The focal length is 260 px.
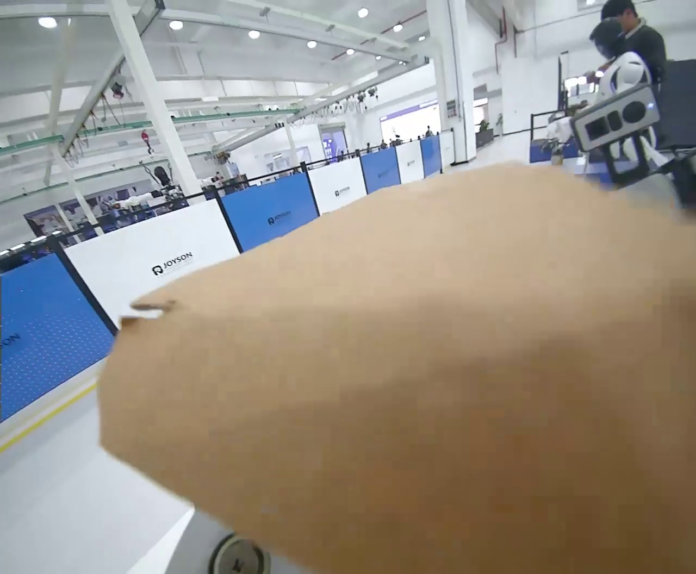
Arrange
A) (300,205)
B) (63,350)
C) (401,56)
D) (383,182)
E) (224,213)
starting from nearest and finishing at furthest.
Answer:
(63,350) → (224,213) → (300,205) → (383,182) → (401,56)

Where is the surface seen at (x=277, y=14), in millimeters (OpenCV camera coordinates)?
(-1011, -4560, 3938)

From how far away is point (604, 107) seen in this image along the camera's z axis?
198 mm

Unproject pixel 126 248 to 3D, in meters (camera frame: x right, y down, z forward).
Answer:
(-1.851, -0.395, 2.191)

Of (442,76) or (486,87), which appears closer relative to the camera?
(442,76)

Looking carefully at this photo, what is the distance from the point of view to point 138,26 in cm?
250.8

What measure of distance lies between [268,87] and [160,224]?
222.76 inches

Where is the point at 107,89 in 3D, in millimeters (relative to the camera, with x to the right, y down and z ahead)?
(-3445, -3036, 3514)

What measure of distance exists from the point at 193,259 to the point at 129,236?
570mm

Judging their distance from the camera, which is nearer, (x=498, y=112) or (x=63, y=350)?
(x=63, y=350)

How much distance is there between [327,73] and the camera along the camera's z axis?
21.609 feet

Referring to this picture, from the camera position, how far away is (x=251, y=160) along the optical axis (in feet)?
20.605

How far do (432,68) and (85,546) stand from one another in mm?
9160

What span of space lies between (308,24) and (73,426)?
21.427 feet

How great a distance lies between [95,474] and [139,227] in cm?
189.7

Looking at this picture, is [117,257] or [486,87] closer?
[117,257]

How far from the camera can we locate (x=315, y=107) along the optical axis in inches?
261.88

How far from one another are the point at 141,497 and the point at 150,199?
393.8cm

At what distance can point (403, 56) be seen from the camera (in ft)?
20.215

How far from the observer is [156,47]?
12.396 ft

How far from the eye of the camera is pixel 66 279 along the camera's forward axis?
6.280 ft

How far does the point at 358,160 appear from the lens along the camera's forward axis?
14.480 ft

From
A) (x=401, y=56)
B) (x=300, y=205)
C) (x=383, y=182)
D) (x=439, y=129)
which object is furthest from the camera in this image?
(x=439, y=129)
